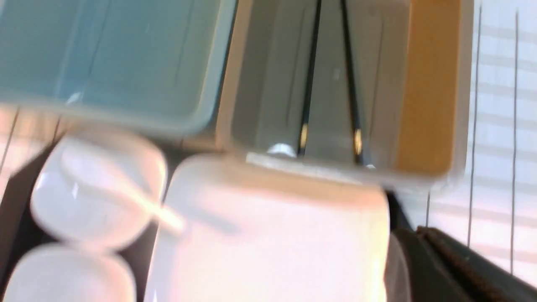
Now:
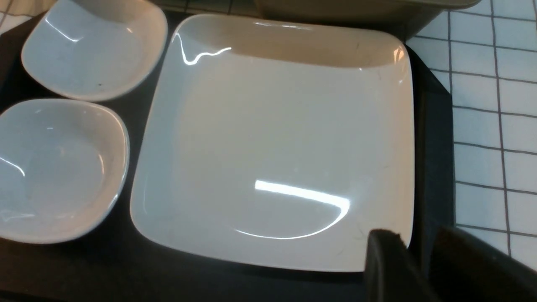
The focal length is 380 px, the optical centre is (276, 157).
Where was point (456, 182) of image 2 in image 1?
out of view
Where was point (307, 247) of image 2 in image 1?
out of view
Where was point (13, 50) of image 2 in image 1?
[21, 197]
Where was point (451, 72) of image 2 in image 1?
[432, 210]
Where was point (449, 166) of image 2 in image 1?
out of view
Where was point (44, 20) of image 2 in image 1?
[49, 164]
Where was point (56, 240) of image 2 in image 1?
out of view
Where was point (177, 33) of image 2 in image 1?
[176, 179]
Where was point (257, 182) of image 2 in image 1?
out of view
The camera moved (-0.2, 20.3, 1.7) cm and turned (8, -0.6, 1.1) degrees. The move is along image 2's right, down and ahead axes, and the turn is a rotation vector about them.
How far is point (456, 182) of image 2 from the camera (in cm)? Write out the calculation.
Match in image 1: out of view, so can't triangulate
Estimated depth ≈ 35.4 cm
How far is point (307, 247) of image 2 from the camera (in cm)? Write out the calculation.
Match in image 1: out of view, so can't triangulate
Estimated depth ≈ 32.6 cm
